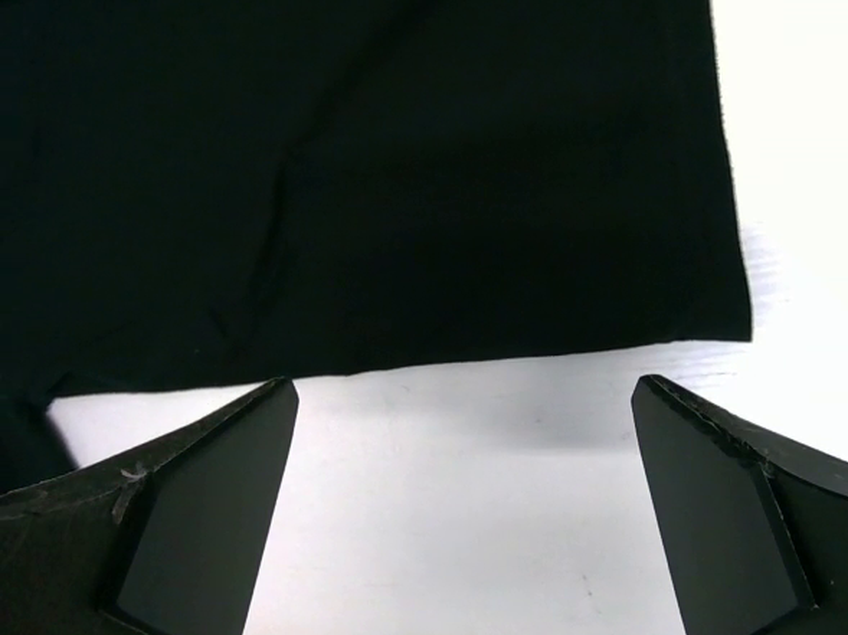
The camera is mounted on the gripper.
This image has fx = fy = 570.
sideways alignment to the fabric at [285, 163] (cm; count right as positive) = -8
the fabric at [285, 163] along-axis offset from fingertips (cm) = 14
